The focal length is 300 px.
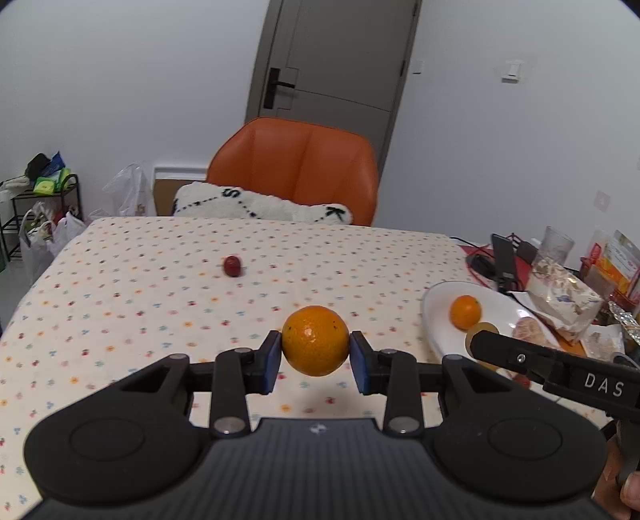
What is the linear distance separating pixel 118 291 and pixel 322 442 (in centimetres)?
30.7

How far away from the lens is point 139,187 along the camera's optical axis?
4.097 feet

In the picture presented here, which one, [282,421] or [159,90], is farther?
[159,90]

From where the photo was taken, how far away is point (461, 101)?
109.6cm

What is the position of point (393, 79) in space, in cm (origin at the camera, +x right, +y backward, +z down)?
(44.9, -147.7, -112.2)

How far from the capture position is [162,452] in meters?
0.046

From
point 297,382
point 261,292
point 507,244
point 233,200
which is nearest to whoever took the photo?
point 297,382

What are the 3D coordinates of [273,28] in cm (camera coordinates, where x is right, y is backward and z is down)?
(-23.2, -117.1, -124.6)

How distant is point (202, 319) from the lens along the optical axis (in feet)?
0.887

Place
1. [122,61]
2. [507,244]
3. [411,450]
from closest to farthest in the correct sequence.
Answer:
[411,450] < [507,244] < [122,61]

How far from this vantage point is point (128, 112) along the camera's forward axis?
120.0cm

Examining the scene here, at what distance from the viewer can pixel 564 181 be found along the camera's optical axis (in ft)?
2.227

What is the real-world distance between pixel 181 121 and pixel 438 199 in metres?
1.372

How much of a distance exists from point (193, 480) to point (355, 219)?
0.715 meters

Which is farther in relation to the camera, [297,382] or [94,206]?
[94,206]

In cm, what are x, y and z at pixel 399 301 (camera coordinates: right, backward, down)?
(10.2, -36.1, 4.2)

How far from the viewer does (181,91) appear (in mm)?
1244

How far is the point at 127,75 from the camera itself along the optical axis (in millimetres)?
1085

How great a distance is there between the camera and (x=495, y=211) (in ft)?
3.240

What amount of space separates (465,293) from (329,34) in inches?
62.72

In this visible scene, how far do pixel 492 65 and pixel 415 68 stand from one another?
60.9 centimetres

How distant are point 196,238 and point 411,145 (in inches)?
56.50

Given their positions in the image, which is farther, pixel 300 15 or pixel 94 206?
pixel 94 206
